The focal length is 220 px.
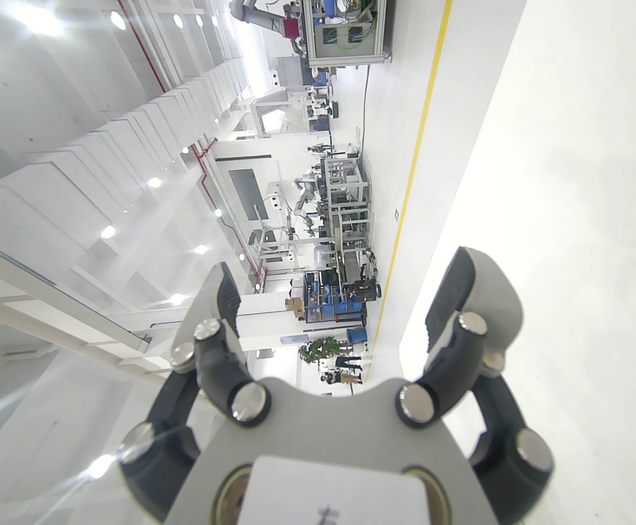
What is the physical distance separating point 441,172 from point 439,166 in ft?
0.189

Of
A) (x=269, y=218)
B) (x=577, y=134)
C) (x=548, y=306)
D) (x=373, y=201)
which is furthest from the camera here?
(x=269, y=218)

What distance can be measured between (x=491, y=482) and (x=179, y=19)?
653.1cm

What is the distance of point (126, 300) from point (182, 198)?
6.802 feet

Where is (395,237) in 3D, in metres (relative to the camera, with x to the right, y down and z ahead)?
(0.790, -0.099, 2.987)

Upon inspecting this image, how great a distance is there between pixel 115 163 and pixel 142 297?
2.684 m

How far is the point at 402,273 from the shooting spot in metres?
2.879

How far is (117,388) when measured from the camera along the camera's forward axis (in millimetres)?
4225

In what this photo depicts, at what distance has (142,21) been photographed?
3.432m

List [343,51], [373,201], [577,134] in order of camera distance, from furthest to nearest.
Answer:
[373,201] → [343,51] → [577,134]

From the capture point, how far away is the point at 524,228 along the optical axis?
0.286m

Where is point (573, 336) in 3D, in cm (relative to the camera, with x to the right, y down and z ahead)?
(24.6, 9.5, 23.0)

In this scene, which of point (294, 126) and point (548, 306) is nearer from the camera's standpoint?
point (548, 306)

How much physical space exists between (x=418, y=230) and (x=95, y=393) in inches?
234.32

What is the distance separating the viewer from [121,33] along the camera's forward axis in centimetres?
333.3

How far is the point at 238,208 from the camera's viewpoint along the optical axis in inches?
251.01

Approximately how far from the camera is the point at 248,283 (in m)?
6.994

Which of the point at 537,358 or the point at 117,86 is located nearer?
the point at 537,358

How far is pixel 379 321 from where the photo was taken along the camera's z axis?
14.360 feet

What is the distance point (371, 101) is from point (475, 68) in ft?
7.774

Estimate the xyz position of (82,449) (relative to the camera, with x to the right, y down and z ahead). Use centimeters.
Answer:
(-400.7, 321.0, 342.1)

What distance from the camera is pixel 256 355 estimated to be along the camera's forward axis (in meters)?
6.973

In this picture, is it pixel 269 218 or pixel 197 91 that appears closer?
pixel 197 91
